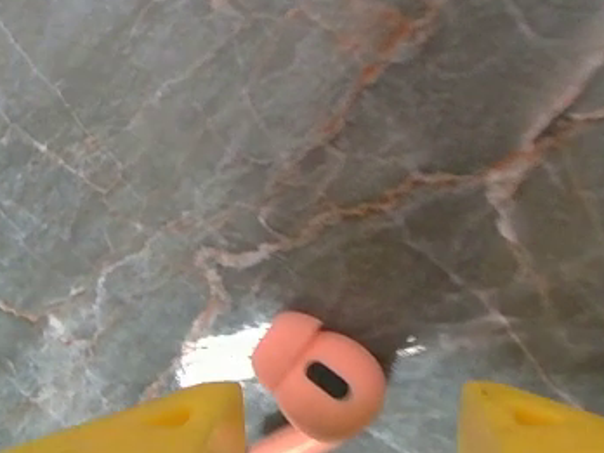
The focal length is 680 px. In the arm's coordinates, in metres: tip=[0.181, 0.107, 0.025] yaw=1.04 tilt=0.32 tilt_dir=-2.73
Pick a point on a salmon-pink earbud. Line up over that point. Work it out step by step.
Salmon-pink earbud: pixel (325, 379)
Spot straight below the gripper: (363, 384)
Offset right in the picture ~ -0.005 m
Offset up in the picture ~ 0.001 m
Picture right, in the arm's axes = (cos(yaw), sin(yaw)) = (cos(1.04), sin(1.04)) = (0.506, 0.862)
Picture up, in the arm's axes = (-sin(yaw), cos(yaw)) = (-0.862, 0.506)
Move = offset right * picture right + offset up * picture up = -0.005 * (0.506, 0.862) + 0.001 * (-0.862, 0.506) = (-0.003, -0.004) m
New position = tip + move = (0.181, 0.107) + (-0.003, -0.004) = (0.178, 0.103) m
Distance to move = sqrt((-0.003)**2 + (-0.004)**2) = 0.005 m
Lined up before the move (within 0.02 m)? 0.005 < 0.02, so yes
